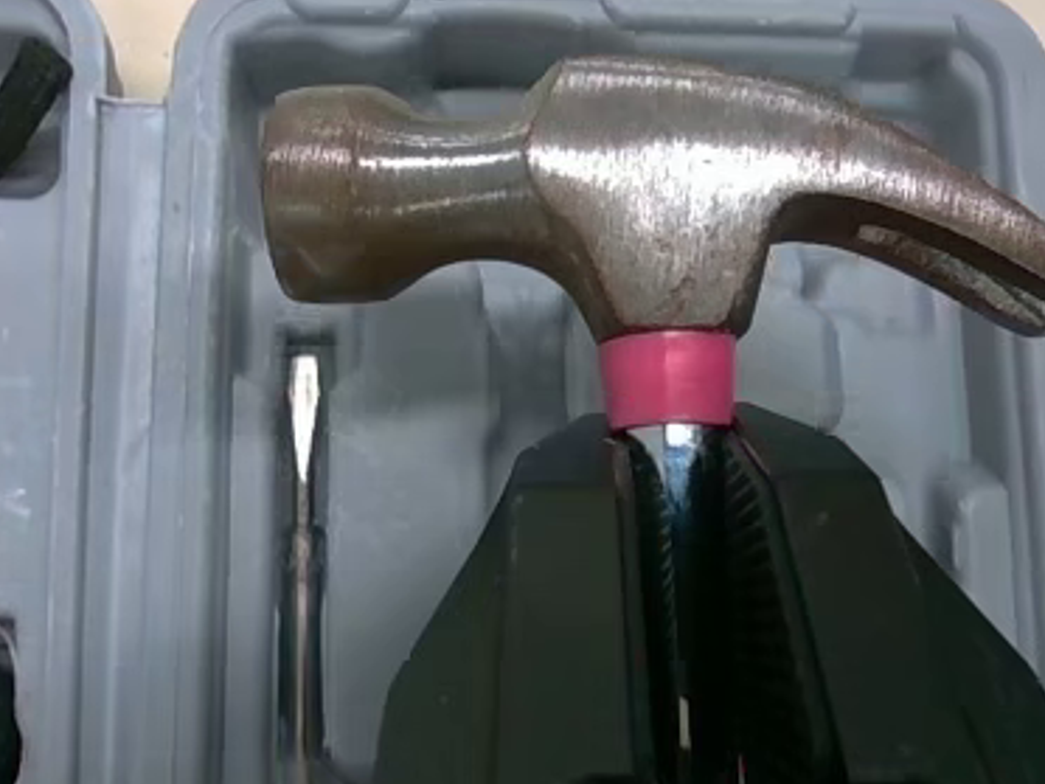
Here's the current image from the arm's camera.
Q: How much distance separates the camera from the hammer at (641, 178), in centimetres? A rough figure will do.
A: around 9cm
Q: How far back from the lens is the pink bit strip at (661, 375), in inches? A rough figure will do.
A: around 4in
